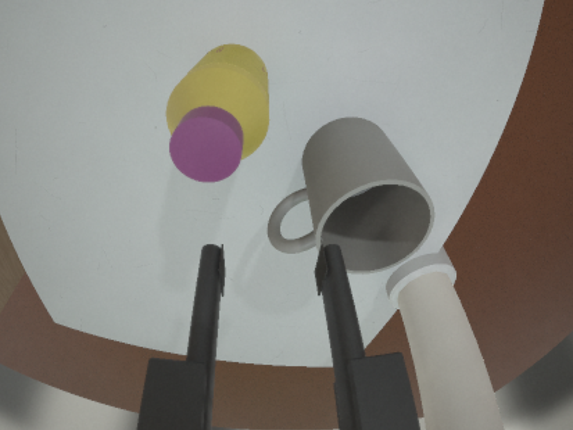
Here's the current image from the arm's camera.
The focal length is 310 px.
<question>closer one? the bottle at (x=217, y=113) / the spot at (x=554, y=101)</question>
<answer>the bottle at (x=217, y=113)</answer>
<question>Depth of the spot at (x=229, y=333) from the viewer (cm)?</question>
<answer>about 42.9 centimetres</answer>
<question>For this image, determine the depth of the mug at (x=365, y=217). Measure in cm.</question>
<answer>about 25.3 centimetres</answer>
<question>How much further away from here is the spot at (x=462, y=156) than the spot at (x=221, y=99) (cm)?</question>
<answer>about 13.6 centimetres</answer>
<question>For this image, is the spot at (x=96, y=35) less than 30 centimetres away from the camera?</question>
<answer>yes</answer>
